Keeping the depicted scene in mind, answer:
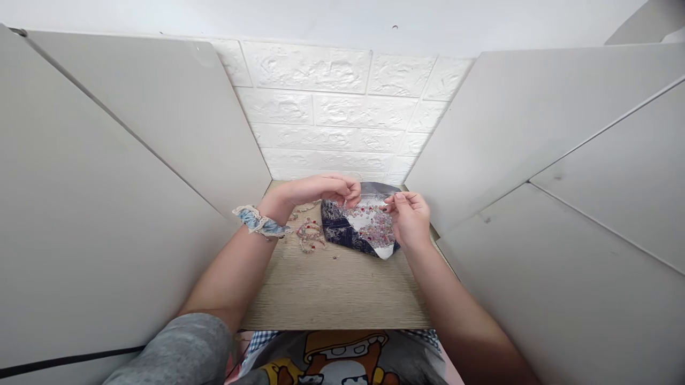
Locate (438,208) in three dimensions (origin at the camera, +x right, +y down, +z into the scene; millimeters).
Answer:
(198, 41, 342)

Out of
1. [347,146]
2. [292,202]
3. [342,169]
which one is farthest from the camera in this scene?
[342,169]

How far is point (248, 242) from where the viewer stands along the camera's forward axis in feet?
0.70

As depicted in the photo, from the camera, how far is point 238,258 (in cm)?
20.7

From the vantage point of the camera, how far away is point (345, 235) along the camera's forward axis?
0.33m

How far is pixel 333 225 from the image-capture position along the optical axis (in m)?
0.34

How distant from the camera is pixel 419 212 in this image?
0.837ft

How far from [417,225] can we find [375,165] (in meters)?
0.27

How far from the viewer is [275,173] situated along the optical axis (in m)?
0.48

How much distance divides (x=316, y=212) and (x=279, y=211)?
0.19m

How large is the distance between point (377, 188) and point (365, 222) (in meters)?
0.12

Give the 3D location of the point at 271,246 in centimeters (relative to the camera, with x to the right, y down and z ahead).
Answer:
(-9.3, 9.6, 23.3)

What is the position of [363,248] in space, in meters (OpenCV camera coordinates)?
(0.043, 0.136, 0.320)

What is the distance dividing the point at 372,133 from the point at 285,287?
421 mm

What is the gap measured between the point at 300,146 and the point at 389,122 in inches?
8.23

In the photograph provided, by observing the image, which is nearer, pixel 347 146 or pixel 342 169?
pixel 347 146

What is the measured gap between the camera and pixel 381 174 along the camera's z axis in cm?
48.5

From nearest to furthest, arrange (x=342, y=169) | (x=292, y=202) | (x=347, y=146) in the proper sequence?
(x=292, y=202)
(x=347, y=146)
(x=342, y=169)

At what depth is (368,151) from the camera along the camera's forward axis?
415mm

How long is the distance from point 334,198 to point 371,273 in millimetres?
194

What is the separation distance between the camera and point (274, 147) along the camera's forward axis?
406mm
